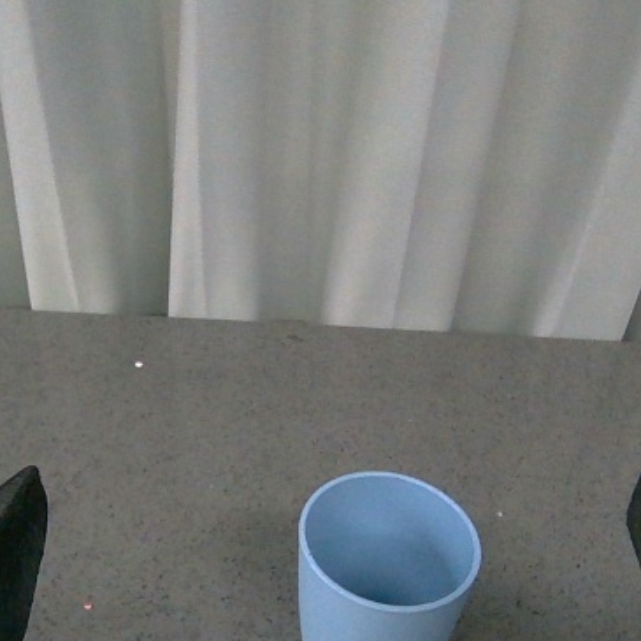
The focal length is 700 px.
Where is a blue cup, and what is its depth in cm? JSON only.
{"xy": [390, 552], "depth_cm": 36.2}
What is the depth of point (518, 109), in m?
0.558
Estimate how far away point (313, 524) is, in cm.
33.1
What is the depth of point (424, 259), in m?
0.622
